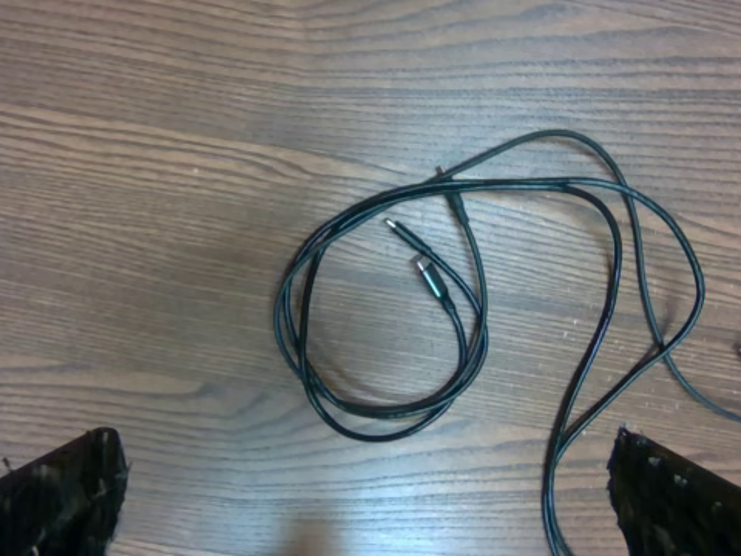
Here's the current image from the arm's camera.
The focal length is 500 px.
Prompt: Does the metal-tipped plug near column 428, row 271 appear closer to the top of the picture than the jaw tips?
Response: Yes.

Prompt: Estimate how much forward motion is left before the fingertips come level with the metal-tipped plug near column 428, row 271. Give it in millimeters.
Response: 230 mm.

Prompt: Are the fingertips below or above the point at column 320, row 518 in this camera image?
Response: Above.

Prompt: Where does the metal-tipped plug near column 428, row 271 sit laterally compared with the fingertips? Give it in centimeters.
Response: Right 3.6 cm.

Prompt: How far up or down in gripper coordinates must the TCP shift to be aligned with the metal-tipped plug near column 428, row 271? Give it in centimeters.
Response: Down 7.0 cm.

